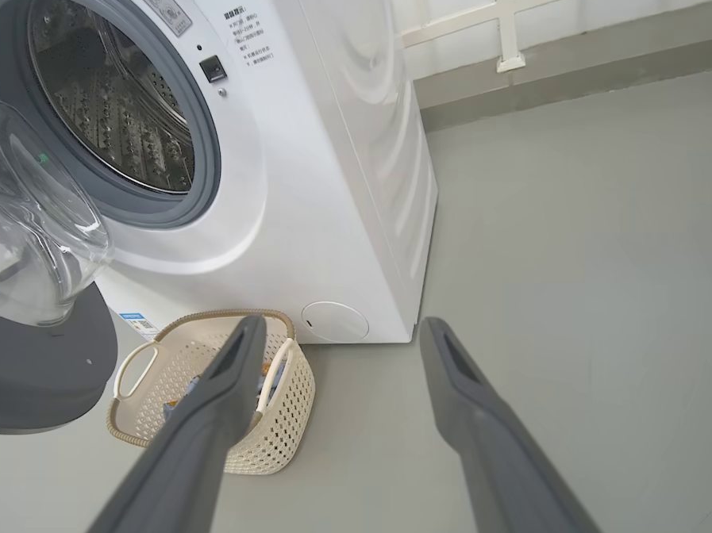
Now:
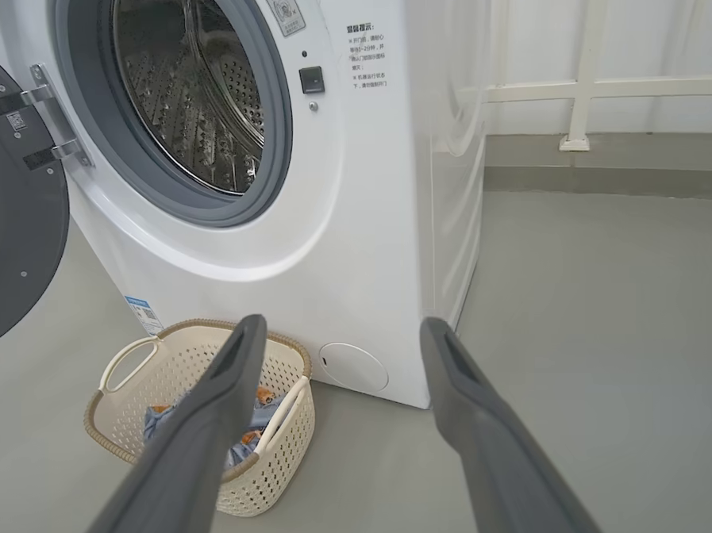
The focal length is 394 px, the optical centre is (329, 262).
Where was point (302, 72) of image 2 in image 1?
[203, 64]
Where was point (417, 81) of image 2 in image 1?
[301, 46]
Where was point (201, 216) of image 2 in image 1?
[160, 220]
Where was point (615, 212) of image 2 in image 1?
[562, 120]
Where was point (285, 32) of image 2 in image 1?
[177, 33]
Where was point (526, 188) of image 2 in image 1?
[476, 118]
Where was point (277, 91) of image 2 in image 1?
[188, 87]
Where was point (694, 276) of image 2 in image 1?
[641, 161]
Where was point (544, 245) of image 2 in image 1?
[499, 168]
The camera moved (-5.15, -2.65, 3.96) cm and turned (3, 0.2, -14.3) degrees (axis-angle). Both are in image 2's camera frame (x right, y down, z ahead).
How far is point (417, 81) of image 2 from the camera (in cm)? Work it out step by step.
In image 1: (301, 46)
Lens distortion: small
With the camera's turn undone = (301, 46) rotated by (-3, -0.2, 14.3) degrees = (351, 72)
Disparity in x = 351 - 417 = -66 px
Pixels from centre = 351 - 329 = 22 px
Depth = (focal length × move right - pixels from centre × move ahead) / disparity = (394 × (-5.15) - 22 × 3.96) / (-66) = (-2029.1 - 87.12) / (-66) = -2116.22 / (-66) = 32.1 cm
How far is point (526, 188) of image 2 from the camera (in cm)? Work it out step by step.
In image 1: (476, 118)
Lens distortion: small
With the camera's turn undone = (476, 118) rotated by (-3, -0.2, 14.3) degrees = (500, 181)
Disparity in x = 500 - 526 = -26 px
Pixels from centre = 500 - 329 = 171 px
Depth = (focal length × move right - pixels from centre × move ahead) / disparity = (394 × (-5.15) - 171 × 3.96) / (-26) = (-2029.1 - 677.16) / (-26) = -2706.26 / (-26) = 104.1 cm
